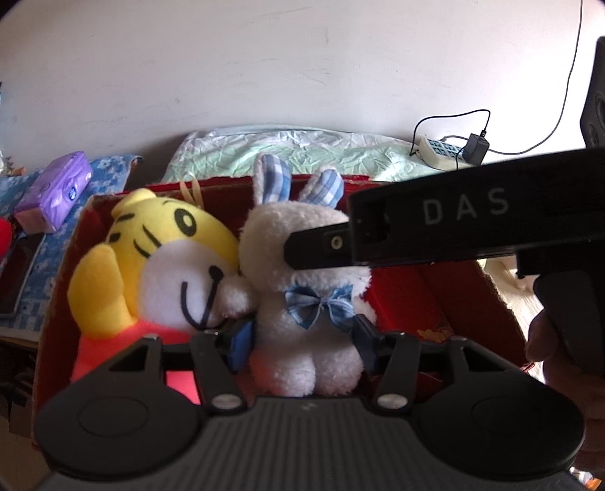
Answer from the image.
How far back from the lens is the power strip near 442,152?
55.8cm.
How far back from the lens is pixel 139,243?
12.3cm.
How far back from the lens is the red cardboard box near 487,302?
17.1cm.
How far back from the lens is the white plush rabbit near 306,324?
13.8cm.
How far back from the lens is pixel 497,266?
38.0cm.
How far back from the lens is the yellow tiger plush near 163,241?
13.1cm.
